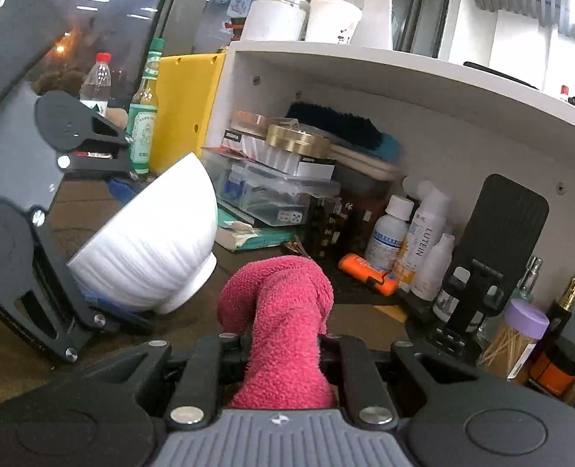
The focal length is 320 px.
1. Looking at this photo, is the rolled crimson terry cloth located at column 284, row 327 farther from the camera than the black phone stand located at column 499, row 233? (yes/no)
No.
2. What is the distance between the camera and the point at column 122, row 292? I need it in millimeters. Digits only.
155
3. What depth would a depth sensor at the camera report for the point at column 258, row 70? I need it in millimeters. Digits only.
422
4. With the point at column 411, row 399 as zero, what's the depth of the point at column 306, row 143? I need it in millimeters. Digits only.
285
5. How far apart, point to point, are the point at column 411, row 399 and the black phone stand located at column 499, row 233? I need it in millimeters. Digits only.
234
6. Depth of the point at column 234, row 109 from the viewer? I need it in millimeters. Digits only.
428
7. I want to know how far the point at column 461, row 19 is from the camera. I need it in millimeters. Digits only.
2023
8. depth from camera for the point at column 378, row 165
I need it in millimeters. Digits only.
389
